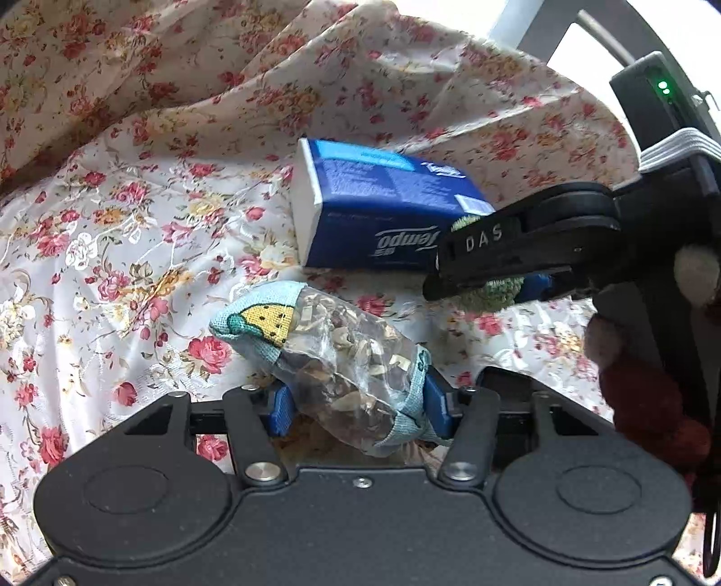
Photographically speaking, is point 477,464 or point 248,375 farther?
point 248,375

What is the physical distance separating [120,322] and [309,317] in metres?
0.13

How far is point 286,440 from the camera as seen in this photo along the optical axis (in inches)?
6.37

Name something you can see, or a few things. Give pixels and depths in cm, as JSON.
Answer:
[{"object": "ball", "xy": [498, 291], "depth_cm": 19.6}, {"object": "floral cloth", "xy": [135, 234], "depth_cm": 20.8}, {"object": "tissue pack", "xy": [382, 211], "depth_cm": 21.5}]

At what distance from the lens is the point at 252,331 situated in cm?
11.6

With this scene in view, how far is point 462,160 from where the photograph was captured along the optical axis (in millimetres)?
362

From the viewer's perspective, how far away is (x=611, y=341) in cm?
11.8

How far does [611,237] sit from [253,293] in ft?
0.46

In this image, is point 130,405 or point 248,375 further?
point 248,375

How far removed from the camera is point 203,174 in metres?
0.27

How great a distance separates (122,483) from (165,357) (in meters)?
0.14

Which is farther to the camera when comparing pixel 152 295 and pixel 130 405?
pixel 152 295

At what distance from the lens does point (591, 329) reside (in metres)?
0.13

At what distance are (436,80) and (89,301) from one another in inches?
14.82

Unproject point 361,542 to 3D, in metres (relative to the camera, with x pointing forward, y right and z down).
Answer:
(0.042, 0.000, 0.039)

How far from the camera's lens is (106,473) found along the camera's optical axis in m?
0.05

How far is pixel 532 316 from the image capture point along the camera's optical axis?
0.982ft

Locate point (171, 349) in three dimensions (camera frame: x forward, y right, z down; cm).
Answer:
(16.9, -11.1, 3.2)
